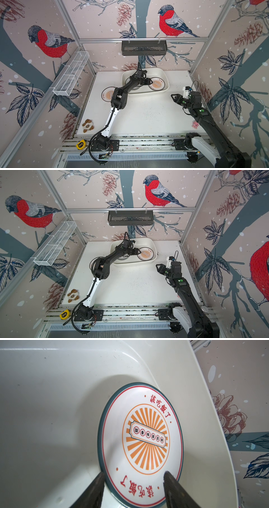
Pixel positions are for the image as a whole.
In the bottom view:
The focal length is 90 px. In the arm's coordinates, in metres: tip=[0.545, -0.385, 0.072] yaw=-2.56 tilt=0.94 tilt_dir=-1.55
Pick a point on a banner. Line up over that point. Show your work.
Banner: at (148, 434)
Where the gripper would land: (118, 471)
Offset right in the image: about 0.058 m
Offset up in the image: about 0.049 m
Image right, in the arm's axes = (cos(yaw), sin(yaw)) = (cos(-2.56), sin(-2.56)) = (-0.836, -0.549)
Image up, in the arm's axes = (-sin(yaw), cos(yaw)) = (0.549, -0.836)
Move = offset right * image right + offset up * image up = 0.058 * (-0.836, -0.549) + 0.049 * (0.549, -0.836) = (-0.022, -0.073) m
New position = tip + move = (0.545, -0.385) + (-0.022, -0.073) = (0.523, -0.458) m
Distance to move = sqrt((-0.022)^2 + (-0.073)^2) = 0.076 m
Lined up before moving (within 0.02 m)? 0.076 >= 0.02, so no
